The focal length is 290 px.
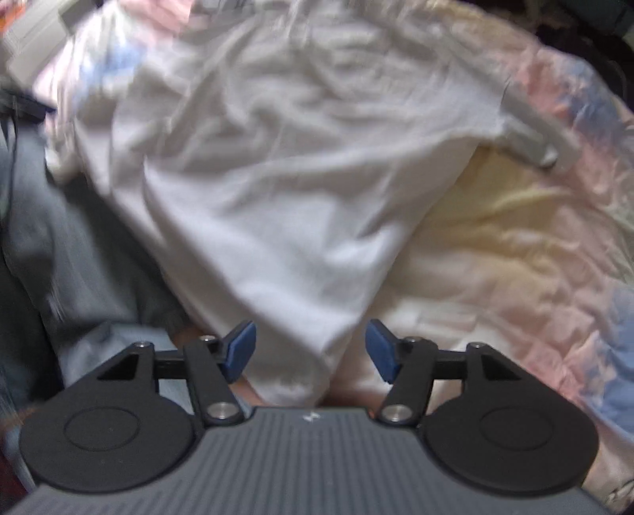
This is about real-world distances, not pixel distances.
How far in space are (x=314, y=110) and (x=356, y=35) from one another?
177 mm

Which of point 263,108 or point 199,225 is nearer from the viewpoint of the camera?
point 199,225

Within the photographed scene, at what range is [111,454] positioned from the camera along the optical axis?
0.113ft

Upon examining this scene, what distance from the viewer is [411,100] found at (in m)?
0.30

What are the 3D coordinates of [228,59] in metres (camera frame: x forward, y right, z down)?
(0.305, -0.104, -0.250)

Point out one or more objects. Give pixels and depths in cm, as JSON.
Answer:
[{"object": "bedspread", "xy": [515, 258], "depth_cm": 27.0}]

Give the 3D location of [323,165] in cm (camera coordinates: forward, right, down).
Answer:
(26.6, 1.2, -8.4)

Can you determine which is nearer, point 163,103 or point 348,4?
point 163,103

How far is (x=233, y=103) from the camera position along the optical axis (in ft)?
0.94

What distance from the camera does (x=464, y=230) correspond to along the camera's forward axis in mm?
271

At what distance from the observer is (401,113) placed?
29.6 centimetres

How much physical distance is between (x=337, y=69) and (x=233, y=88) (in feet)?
0.42

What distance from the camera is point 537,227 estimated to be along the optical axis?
0.28m

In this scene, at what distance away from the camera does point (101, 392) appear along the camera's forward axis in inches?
2.09

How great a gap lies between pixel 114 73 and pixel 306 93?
31.9cm

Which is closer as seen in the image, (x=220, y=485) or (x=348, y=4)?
(x=220, y=485)

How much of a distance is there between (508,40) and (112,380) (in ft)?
2.29

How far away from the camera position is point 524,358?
0.24 metres
